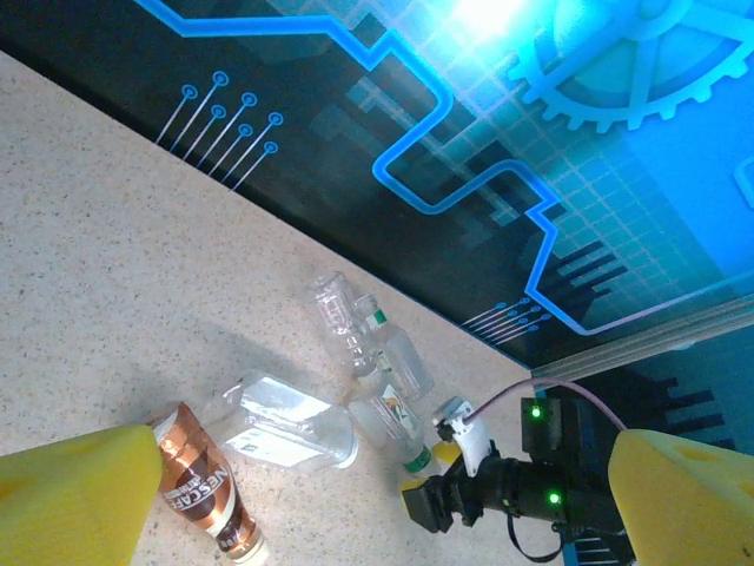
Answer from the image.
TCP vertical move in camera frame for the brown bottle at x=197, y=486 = down
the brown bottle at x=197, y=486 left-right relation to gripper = left
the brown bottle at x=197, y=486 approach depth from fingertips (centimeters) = 19
